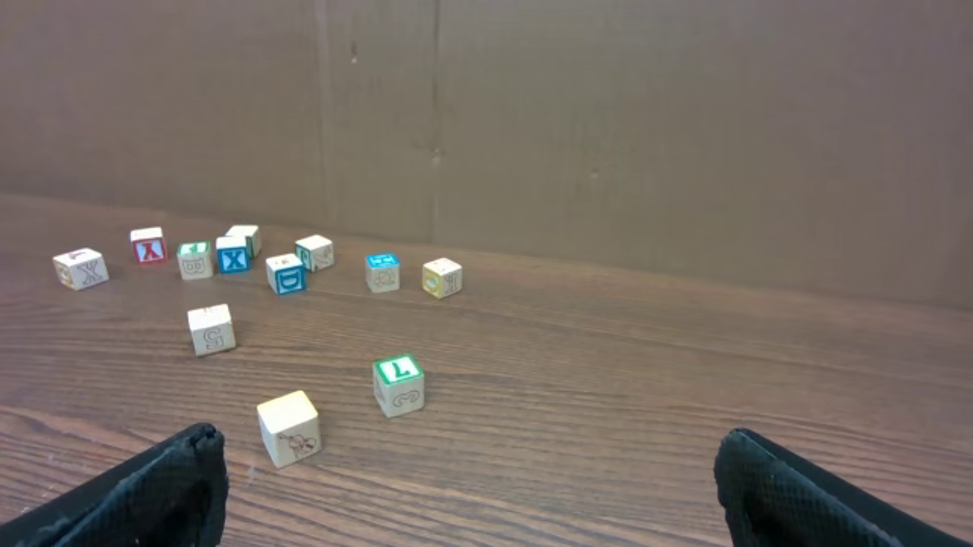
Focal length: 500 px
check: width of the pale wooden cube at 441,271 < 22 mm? nope
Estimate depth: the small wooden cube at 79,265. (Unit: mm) Depth: 480 mm.
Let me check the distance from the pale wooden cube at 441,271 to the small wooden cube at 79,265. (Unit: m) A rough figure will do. 0.36 m or so.
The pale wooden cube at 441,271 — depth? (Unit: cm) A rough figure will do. Somewhere near 51 cm.
